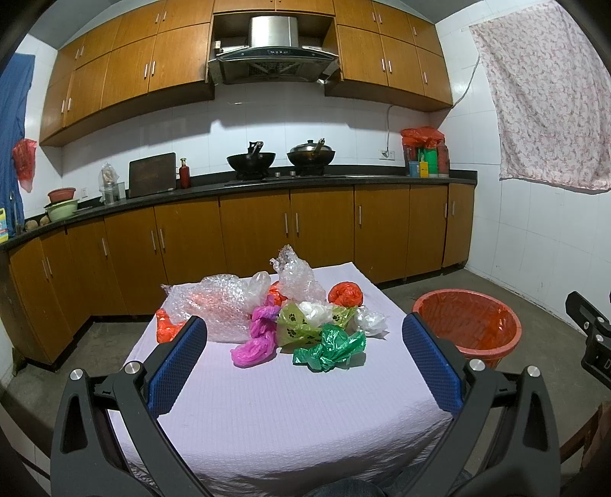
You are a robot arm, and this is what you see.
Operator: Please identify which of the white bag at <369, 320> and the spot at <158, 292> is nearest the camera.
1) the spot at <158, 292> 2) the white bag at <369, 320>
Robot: 2
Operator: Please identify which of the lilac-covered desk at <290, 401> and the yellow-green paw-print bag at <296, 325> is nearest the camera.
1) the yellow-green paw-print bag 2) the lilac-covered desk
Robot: 2
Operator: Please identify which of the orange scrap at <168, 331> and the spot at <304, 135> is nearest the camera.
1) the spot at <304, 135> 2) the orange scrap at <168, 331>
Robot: 2
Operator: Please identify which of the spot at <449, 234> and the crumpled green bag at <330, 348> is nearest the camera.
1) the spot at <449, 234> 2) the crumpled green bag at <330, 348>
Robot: 2
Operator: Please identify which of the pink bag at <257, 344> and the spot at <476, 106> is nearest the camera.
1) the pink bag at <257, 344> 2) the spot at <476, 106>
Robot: 1
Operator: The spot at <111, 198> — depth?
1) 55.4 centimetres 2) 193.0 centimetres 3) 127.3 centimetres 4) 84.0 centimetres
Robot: 3
